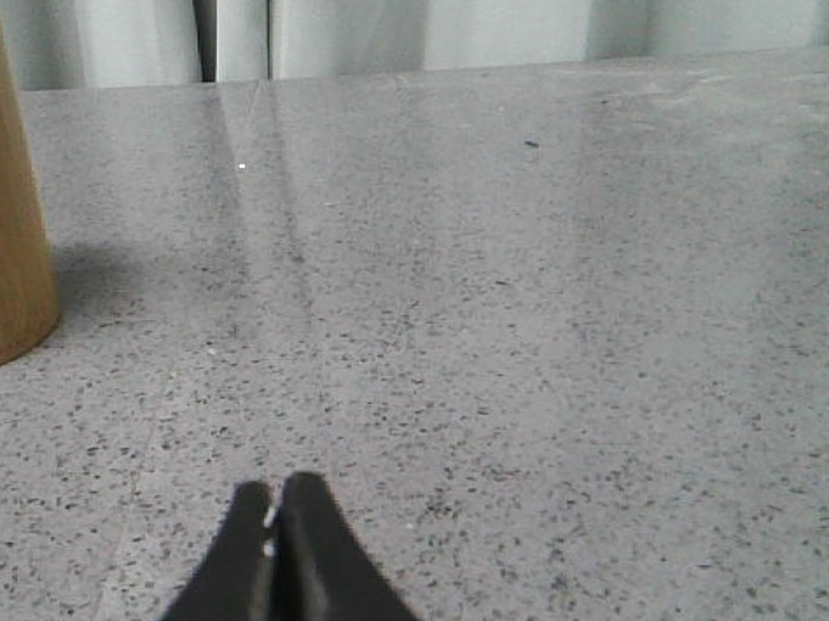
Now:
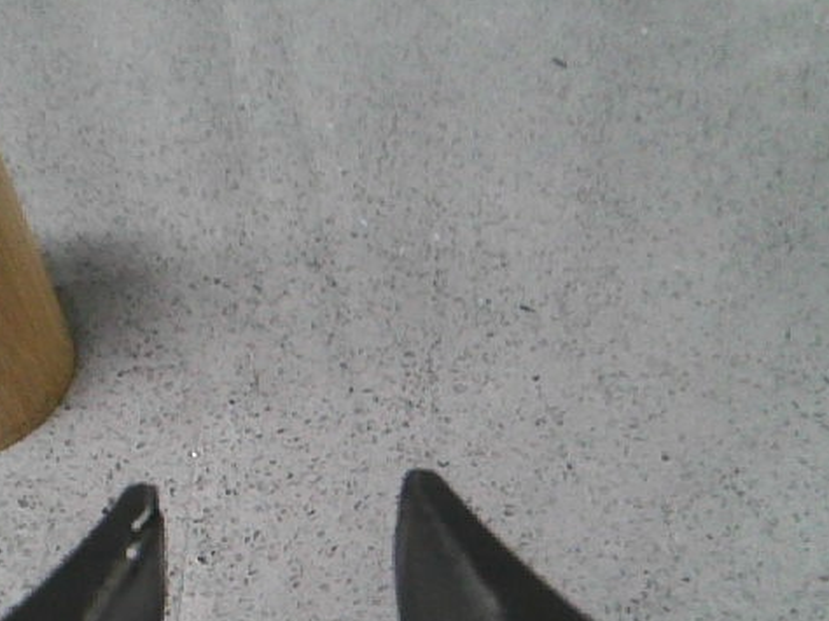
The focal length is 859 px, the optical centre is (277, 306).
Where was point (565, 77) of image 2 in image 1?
[537, 152]
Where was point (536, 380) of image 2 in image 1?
[510, 327]
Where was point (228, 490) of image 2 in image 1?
[198, 400]
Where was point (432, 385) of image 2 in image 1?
[408, 331]
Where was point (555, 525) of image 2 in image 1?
[530, 421]
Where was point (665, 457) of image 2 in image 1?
[642, 375]
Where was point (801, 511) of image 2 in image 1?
[785, 409]
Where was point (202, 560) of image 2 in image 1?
[165, 447]
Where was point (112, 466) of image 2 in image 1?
[84, 384]
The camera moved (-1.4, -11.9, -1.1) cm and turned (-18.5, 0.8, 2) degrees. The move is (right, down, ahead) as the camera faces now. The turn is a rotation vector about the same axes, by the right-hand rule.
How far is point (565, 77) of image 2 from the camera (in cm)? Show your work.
Same point in image 1: (537, 152)
Lens distortion: small
Without the rotation = (537, 152) rotated by (18.5, -0.8, -2) degrees = (544, -173)
Parallax in y = -173 - 77 = -250 px
Pixels from centre = -173 - 306 = -479 px
Depth = (focal length · move down - pixels from centre · move ahead) / parallax = (859 · (-11.9) - (-479) · (-1.1)) / (-250) = (-10222.1 - 526.9) / (-250) = -10749 / (-250) = 43.0 cm
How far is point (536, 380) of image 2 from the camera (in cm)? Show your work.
Same point in image 1: (510, 327)
Lens distortion: small
Without the rotation = (510, 327) rotated by (18.5, -0.8, -2) degrees = (503, 34)
Parallax in y = 34 - 380 = -346 px
Pixels from centre = 34 - 306 = -272 px
Depth = (focal length · move down - pixels from centre · move ahead) / parallax = (859 · (-11.9) - (-272) · (-1.1)) / (-346) = (-10222.1 - 299.2) / (-346) = -10521.3 / (-346) = 30.4 cm
